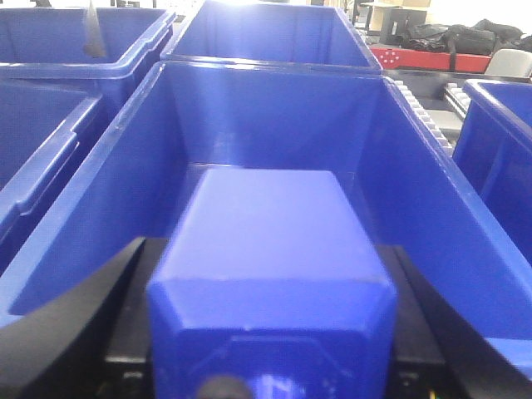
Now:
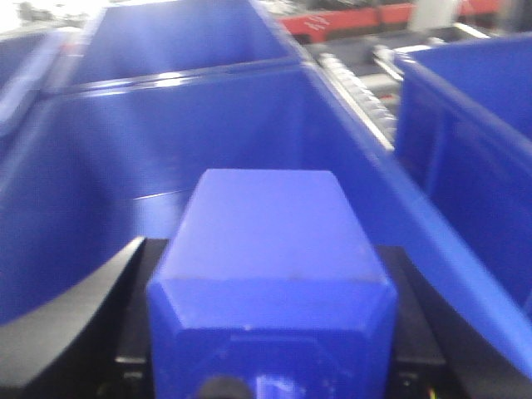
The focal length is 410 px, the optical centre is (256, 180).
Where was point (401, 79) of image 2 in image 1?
[470, 105]
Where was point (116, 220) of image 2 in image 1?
[188, 177]
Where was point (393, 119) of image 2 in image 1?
[452, 147]
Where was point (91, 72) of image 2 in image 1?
[191, 51]
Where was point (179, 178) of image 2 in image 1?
[248, 154]
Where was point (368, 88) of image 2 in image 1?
[433, 120]
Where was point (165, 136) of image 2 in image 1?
[246, 114]
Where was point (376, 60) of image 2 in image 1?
[447, 96]
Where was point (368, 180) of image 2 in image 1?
[426, 175]
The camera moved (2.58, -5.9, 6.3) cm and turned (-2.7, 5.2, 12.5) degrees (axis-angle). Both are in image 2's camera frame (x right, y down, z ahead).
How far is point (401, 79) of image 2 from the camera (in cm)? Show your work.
Match in image 1: (470, 105)
Lens distortion: small
Corrected for the turn = (470, 105) rotated by (2.7, -5.2, -12.5) degrees = (405, 49)
Parallax in y = 49 - 79 = -30 px
Pixels from centre = 49 - 180 = -131 px
Depth = (focal length * move down - pixels from centre * move ahead) / parallax = (410 * (-5.9) - (-131) * 6.3) / (-30) = (-2419 - (-825.3)) / (-30) = -1593.7 / (-30) = 53.1 cm
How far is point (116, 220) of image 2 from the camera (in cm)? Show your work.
Match in image 1: (188, 177)
Lens distortion: small
Corrected for the turn = (188, 177) rotated by (2.7, -5.2, -12.5) degrees = (148, 177)
Parallax in y = 177 - 220 = -43 px
Pixels from centre = 177 - 180 = -3 px
Depth = (focal length * move down - pixels from centre * move ahead) / parallax = (410 * (-5.9) - (-3) * 6.3) / (-43) = (-2419 - (-18.9)) / (-43) = -2400.1 / (-43) = 55.8 cm
